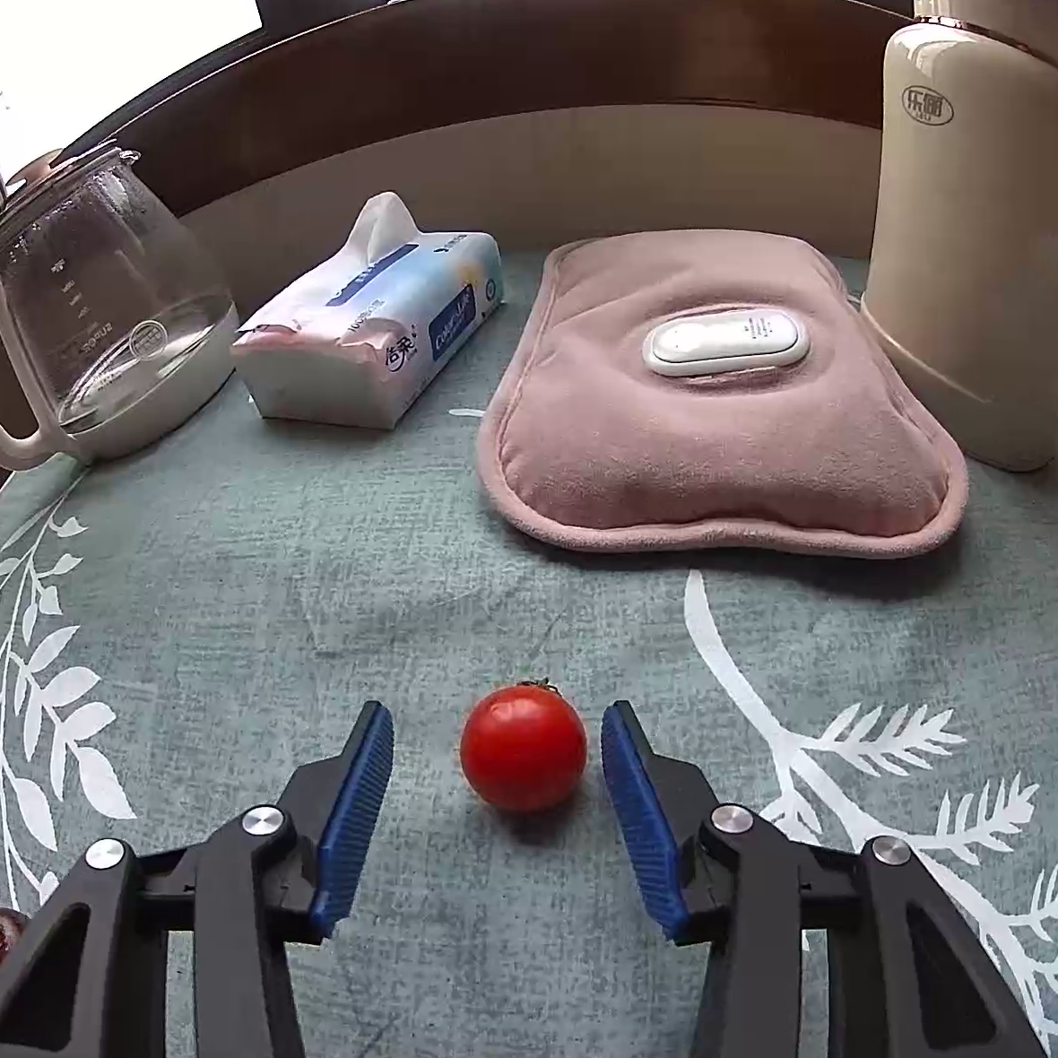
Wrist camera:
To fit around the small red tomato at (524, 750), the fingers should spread 1.1 in.
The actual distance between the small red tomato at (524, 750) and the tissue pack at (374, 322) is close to 7.2 in.
